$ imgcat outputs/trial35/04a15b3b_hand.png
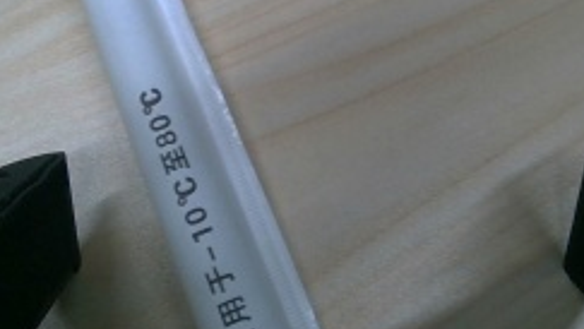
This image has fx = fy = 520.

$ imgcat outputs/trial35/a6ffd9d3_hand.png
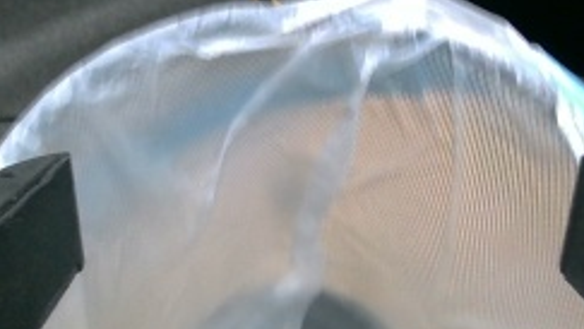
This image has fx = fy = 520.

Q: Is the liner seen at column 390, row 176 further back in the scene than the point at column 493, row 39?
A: yes
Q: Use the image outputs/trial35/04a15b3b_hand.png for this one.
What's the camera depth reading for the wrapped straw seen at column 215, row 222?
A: 9.2 cm.
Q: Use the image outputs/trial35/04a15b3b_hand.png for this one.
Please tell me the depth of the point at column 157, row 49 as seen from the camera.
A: Maybe 10.2 cm.
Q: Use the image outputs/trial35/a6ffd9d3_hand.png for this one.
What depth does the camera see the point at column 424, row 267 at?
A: Estimated at 32.0 cm.
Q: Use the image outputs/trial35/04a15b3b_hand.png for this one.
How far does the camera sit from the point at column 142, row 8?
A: Its depth is about 10.5 cm.
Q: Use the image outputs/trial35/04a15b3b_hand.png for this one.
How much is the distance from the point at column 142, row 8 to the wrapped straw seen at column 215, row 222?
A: approx 4.7 cm
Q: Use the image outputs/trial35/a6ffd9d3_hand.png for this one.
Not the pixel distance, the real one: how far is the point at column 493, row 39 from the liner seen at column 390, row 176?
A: It's about 9.7 cm.
